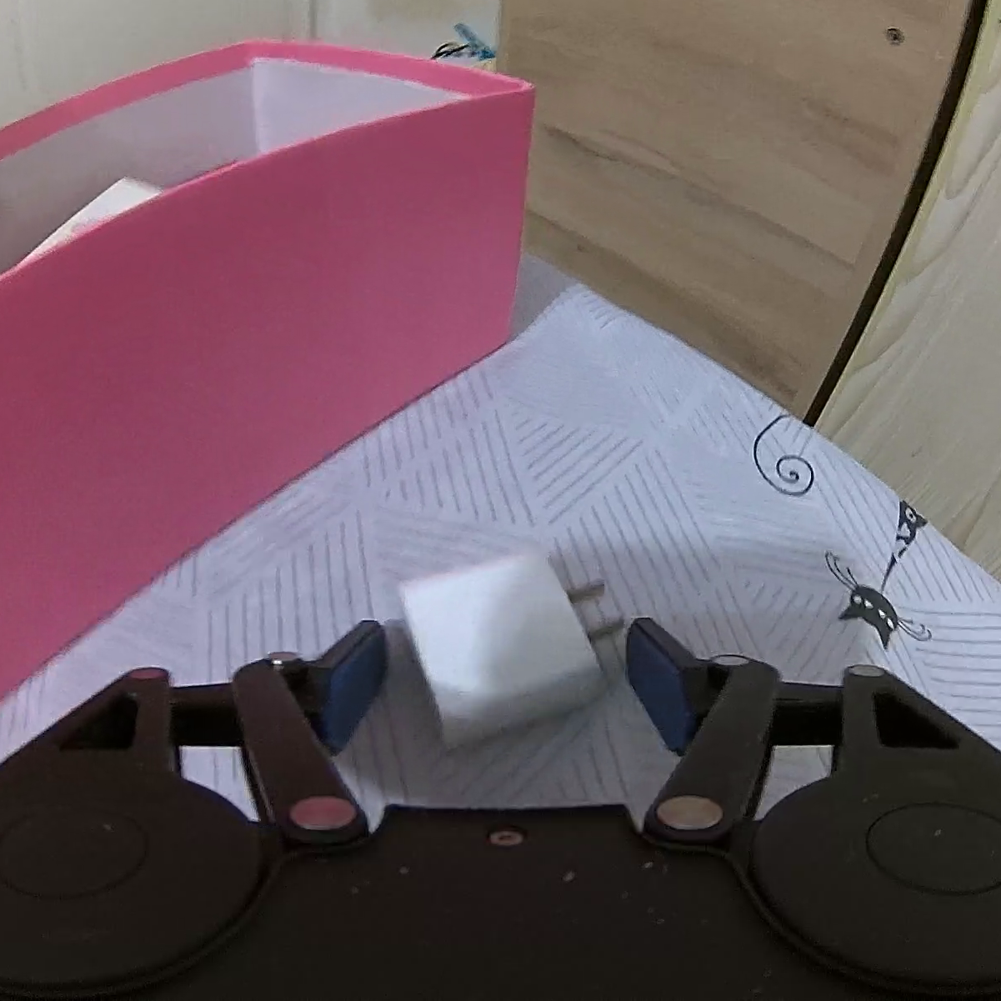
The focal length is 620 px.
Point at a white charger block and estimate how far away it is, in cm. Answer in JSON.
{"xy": [503, 648], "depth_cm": 14.8}
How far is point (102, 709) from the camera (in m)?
0.073
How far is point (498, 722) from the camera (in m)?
0.144
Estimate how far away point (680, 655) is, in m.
0.109
